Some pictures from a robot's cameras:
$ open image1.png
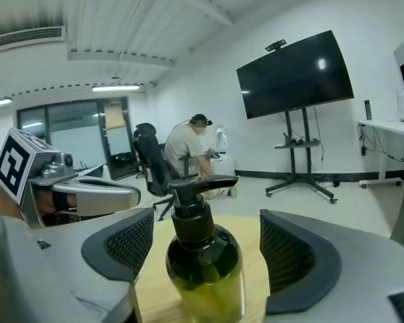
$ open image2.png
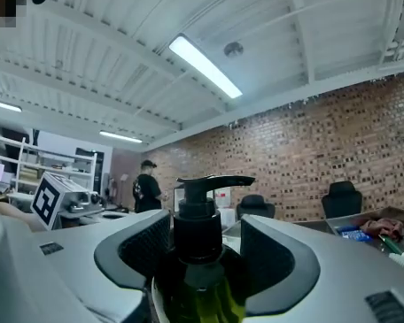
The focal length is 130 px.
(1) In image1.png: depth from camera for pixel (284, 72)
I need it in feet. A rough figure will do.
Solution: 6 ft
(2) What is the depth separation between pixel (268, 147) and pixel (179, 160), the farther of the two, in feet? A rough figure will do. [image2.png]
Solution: 7 ft
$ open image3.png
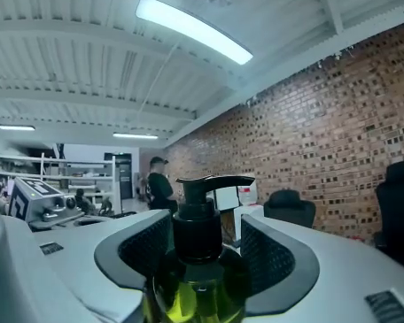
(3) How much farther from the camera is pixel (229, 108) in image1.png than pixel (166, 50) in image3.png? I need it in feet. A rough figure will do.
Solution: 5 ft
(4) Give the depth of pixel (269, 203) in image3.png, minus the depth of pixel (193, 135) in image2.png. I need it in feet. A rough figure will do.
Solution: -10 ft
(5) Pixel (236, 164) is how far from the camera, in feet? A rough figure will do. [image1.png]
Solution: 13 ft
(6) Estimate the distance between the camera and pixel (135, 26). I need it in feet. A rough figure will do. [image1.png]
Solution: 7 ft
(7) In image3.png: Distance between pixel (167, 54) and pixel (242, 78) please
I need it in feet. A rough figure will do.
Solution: 7 ft
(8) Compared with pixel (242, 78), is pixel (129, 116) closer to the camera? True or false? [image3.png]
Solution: False
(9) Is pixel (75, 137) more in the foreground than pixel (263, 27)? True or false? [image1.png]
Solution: False
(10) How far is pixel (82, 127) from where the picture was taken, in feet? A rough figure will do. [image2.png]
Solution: 16 ft
